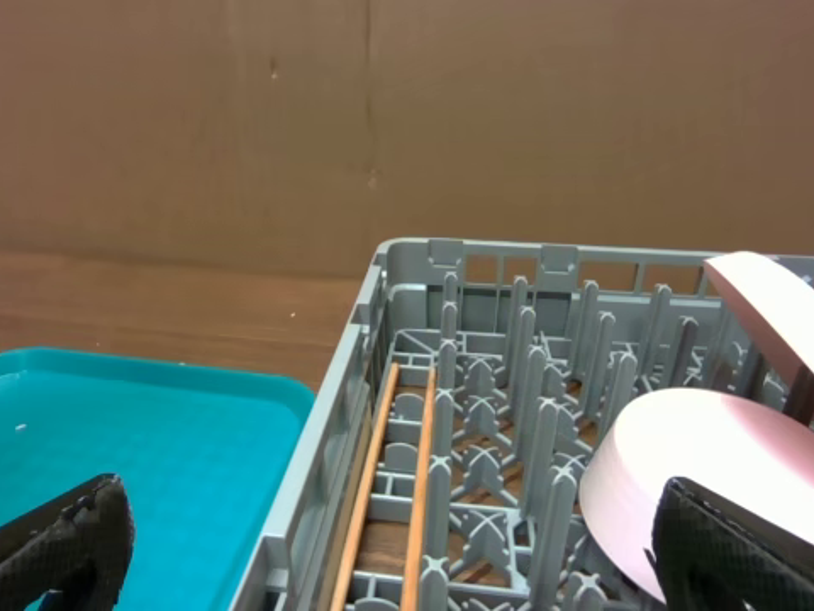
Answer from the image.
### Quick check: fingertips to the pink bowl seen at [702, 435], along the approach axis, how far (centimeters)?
13.3 centimeters

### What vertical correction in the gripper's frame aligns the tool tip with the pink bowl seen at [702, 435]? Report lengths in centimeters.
Down: 8.8 centimeters

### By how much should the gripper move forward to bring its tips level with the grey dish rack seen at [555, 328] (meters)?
0.361 meters

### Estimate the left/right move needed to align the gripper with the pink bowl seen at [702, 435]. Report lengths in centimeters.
Right: 14.3 centimeters

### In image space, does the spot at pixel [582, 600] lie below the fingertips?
Yes

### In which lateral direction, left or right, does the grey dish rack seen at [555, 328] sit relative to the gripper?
Right

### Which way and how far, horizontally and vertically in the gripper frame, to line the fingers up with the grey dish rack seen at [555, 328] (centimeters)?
Right: 14.3 centimeters, then down: 15.0 centimeters

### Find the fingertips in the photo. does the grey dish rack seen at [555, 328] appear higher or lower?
Higher

